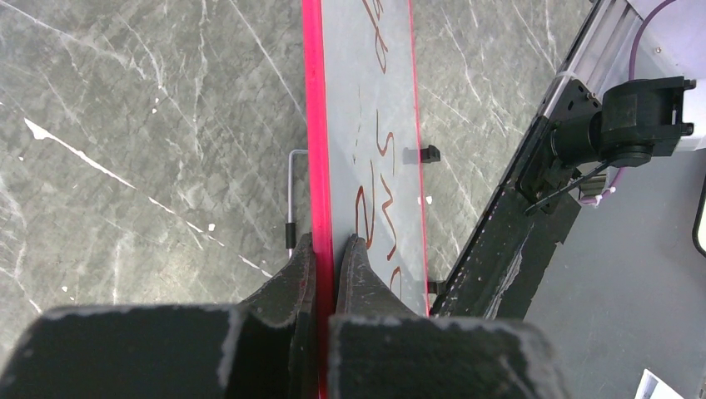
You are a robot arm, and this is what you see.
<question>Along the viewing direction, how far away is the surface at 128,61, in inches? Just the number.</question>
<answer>12.9</answer>
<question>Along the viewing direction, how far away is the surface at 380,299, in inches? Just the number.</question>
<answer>3.2</answer>
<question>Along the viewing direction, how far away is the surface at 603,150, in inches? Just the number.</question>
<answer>16.2</answer>
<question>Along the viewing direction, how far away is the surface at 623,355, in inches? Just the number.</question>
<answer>20.6</answer>
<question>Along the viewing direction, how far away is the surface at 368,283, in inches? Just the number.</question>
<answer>3.7</answer>
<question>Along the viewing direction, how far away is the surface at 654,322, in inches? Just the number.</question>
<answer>21.7</answer>
